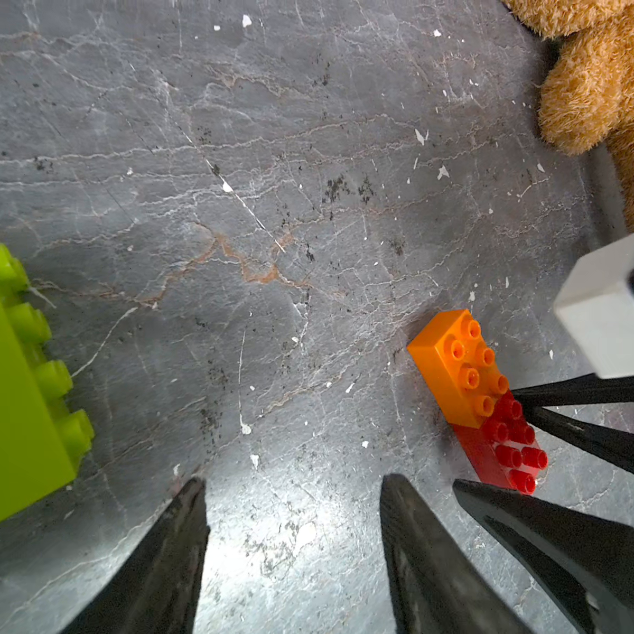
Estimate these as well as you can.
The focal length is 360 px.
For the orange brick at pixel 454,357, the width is 3.8 cm.
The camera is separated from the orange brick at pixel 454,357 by 17.3 cm.
